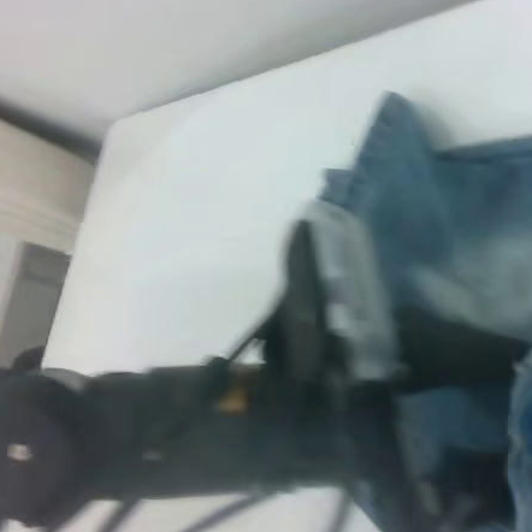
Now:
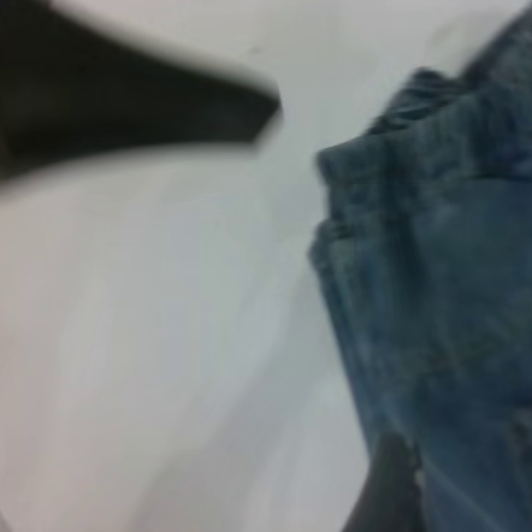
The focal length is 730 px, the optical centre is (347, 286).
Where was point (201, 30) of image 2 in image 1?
[191, 226]
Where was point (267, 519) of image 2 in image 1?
out of view
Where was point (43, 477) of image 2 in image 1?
out of view
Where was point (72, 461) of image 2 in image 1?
out of view
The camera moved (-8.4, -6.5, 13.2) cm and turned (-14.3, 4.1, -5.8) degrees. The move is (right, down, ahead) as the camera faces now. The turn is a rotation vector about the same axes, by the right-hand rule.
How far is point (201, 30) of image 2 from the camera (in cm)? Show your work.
In image 1: (191, 226)
Lens distortion: small
Without the rotation = (191, 226) rotated by (14.3, -4.1, 5.8) degrees = (142, 12)
Disparity in x = 142 - 201 = -59 px
Pixels from centre = 142 - 347 = -205 px
Depth = (focal length * move right - pixels from centre * move ahead) / disparity = (730 * (-8.4) - (-205) * 13.2) / (-59) = (-6132 - (-2706)) / (-59) = -3426 / (-59) = 58.1 cm
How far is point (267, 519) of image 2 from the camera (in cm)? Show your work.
In image 1: out of view, so can't triangulate
Depth by eye ≈ 43.1 cm
